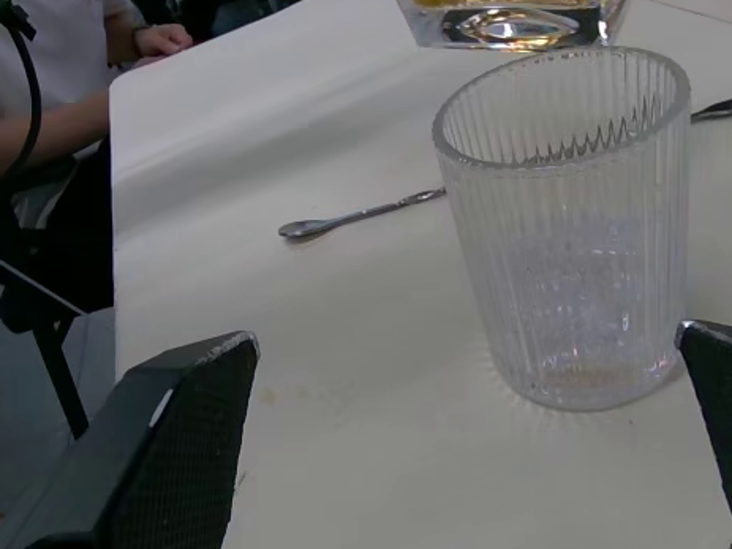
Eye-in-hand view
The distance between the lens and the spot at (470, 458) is 19.8cm.
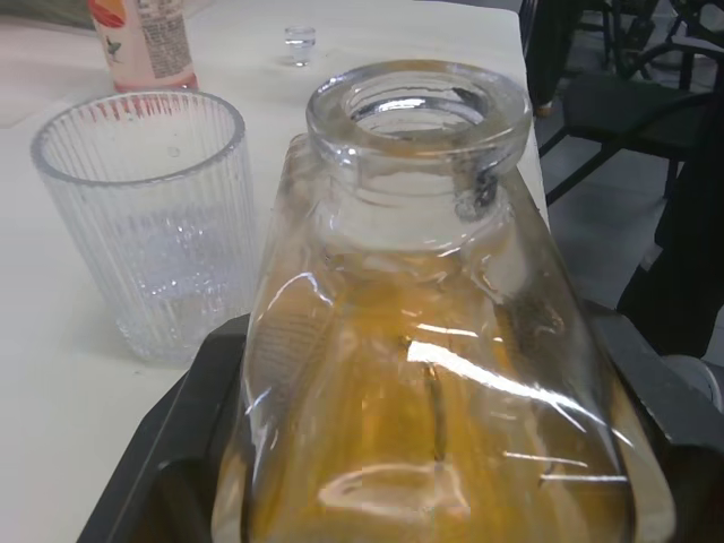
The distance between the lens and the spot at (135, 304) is 17.2cm.
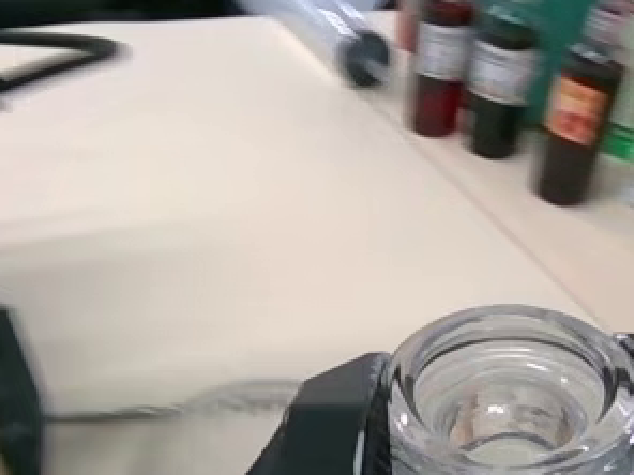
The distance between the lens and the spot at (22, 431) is 24.4cm.
